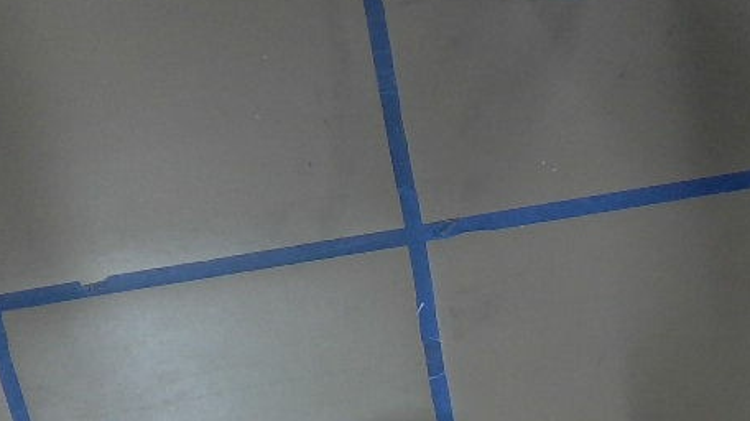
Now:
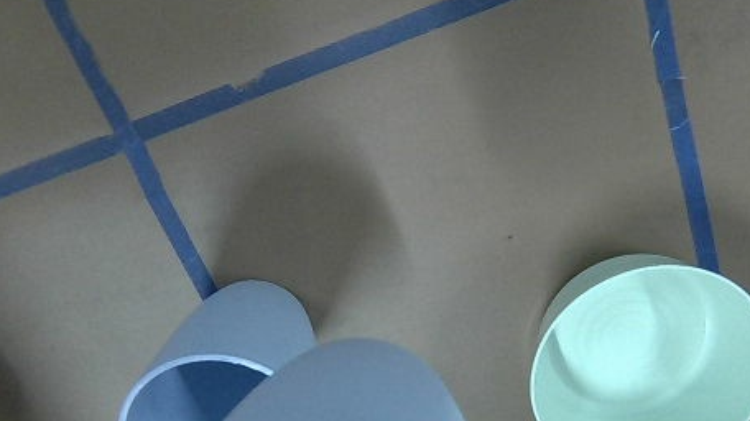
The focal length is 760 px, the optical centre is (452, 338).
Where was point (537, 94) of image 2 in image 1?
[323, 332]
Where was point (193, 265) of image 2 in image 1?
[19, 416]
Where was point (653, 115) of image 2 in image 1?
[416, 365]
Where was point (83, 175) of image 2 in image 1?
out of view
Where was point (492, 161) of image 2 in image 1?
[282, 377]
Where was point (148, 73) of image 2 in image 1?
[15, 261]
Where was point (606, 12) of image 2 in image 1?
[383, 282]
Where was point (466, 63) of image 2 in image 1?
[269, 300]
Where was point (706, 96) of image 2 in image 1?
[459, 357]
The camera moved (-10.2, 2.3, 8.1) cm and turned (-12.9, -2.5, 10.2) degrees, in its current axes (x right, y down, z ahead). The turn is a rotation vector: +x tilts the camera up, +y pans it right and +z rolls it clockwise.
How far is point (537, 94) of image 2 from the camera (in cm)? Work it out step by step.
In image 1: (323, 332)
Lens distortion: small
Without the rotation = (323, 332) rotated by (12.9, 2.5, -10.2) degrees = (340, 180)
Parallax in x = 340 - 537 = -197 px
Pixels from centre = 340 - 452 = -112 px
Depth = (focal length × move right - pixels from centre × move ahead) / parallax = (760 × (-10.2) - (-112) × 8.1) / (-197) = (-7752 - (-907.2)) / (-197) = -6844.8 / (-197) = 34.7 cm
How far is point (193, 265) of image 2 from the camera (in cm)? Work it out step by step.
In image 1: (19, 416)
Lens distortion: small
Without the rotation = (19, 416) rotated by (12.9, 2.5, -10.2) degrees = (70, 316)
Parallax in x = 70 - 193 = -123 px
Pixels from centre = 70 - 452 = -382 px
Depth = (focal length × move right - pixels from centre × move ahead) / parallax = (760 × (-10.2) - (-382) × 8.1) / (-123) = (-7752 - (-3094.2)) / (-123) = -4657.8 / (-123) = 37.9 cm
